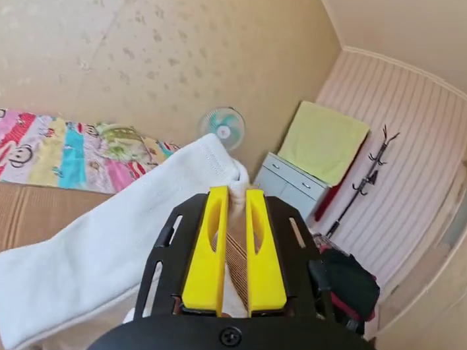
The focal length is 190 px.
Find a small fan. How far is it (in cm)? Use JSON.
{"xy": [224, 123], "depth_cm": 174.0}
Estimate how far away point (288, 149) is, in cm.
291.0
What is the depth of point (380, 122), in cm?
234.6
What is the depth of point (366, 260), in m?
2.548
